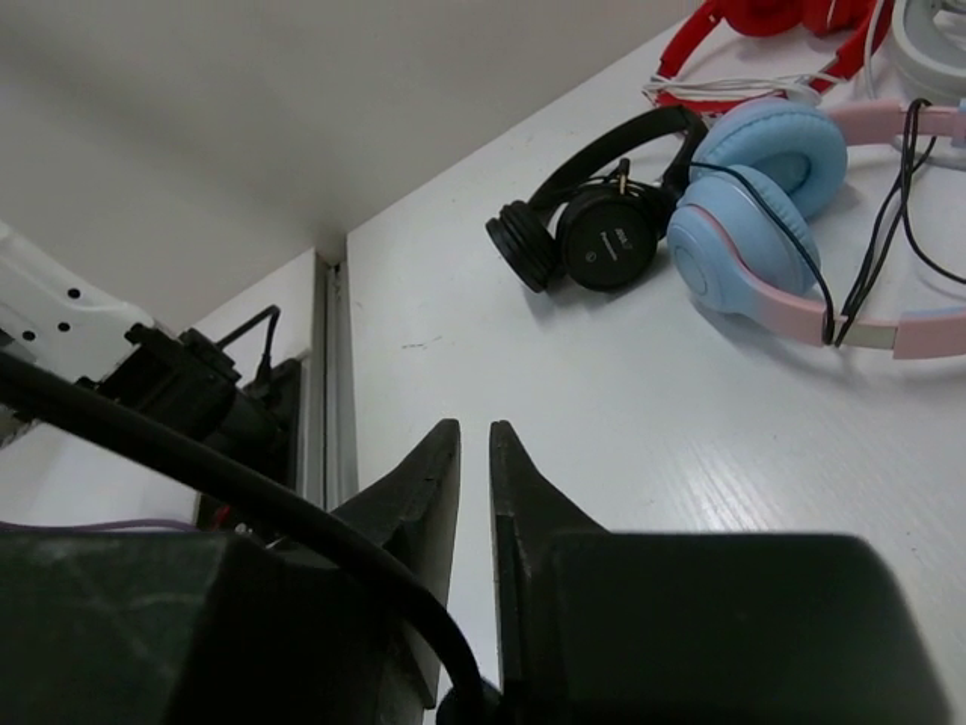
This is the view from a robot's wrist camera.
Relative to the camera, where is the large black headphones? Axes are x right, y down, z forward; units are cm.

(7.7, -8.8, 39.2)

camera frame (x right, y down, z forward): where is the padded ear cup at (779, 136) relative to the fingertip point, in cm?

(16.7, -14.5, 18.5)

